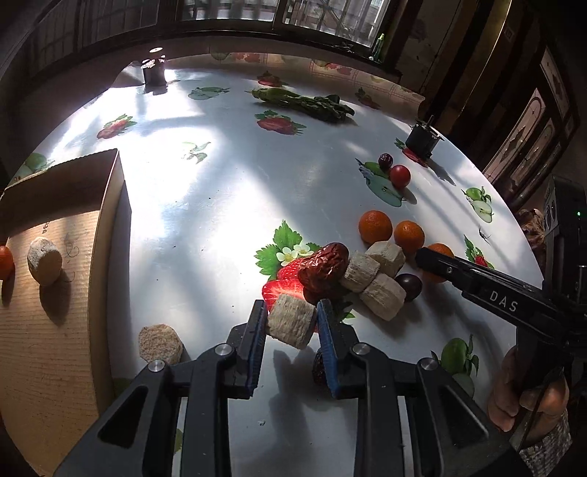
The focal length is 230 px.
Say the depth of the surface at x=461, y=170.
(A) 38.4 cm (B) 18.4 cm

(A)

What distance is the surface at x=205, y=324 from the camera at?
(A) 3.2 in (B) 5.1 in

(B)

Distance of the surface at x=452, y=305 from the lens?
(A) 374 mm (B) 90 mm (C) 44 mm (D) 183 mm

(D)

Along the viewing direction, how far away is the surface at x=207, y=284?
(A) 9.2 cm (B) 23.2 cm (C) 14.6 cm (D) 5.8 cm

(C)

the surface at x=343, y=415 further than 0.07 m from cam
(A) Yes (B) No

(A)

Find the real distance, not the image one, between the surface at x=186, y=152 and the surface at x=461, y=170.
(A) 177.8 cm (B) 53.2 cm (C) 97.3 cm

(B)

